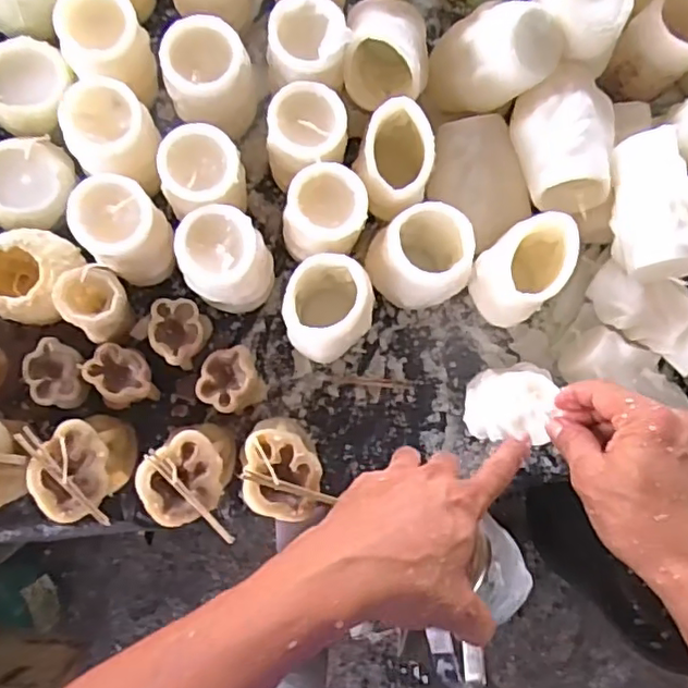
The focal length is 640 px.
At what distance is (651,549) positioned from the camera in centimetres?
36.3

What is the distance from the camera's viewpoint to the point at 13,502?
523mm

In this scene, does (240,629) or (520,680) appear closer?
(240,629)

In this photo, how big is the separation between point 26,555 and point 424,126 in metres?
0.921

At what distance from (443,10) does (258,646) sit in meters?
0.564

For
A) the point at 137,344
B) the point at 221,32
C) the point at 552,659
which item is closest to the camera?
the point at 221,32

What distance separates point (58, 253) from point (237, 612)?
12.57 inches

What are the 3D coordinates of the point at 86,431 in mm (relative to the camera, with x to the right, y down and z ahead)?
(-193, 66, 480)

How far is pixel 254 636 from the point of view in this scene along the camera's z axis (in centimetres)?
30.6

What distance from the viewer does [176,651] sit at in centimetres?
30.1

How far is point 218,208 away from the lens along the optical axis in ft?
1.554

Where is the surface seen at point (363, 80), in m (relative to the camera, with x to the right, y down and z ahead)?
(0.017, -0.235, 0.571)

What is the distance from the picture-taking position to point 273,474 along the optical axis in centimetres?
47.6

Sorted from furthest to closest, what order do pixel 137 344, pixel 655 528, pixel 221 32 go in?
pixel 137 344 > pixel 221 32 > pixel 655 528

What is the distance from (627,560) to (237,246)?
1.079 ft

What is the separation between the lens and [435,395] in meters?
0.572

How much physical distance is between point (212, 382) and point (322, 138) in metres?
0.207

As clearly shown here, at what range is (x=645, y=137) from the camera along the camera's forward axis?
1.660ft

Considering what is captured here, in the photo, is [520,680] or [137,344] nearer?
[137,344]

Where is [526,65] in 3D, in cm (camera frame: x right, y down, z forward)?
(14.3, -21.9, 50.5)

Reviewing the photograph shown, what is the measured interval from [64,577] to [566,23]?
3.814 ft

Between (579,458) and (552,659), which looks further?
(552,659)

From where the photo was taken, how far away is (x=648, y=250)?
1.605 ft
